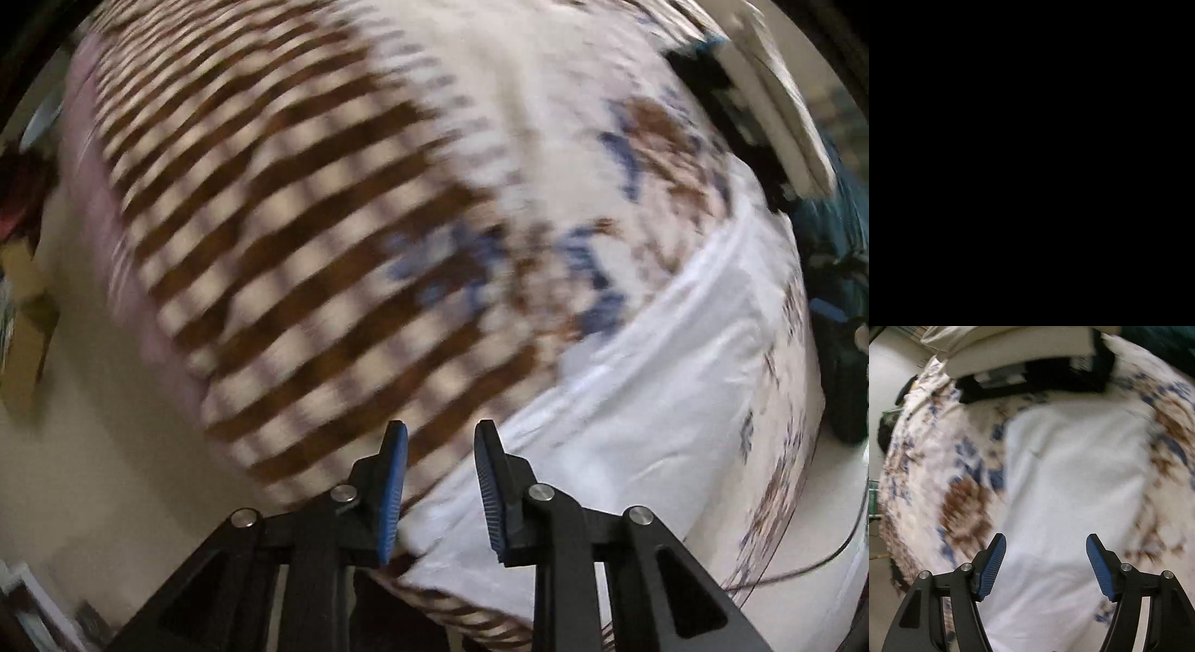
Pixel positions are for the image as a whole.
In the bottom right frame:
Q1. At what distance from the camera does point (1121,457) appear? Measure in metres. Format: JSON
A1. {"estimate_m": 0.161}

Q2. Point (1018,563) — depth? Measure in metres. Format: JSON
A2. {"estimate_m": 0.194}

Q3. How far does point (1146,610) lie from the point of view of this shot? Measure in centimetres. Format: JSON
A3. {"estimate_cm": 14.2}

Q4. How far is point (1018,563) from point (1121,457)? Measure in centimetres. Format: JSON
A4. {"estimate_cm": 19.2}

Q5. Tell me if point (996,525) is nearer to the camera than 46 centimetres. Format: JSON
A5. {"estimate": true}

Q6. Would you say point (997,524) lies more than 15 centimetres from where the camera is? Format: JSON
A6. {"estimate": true}

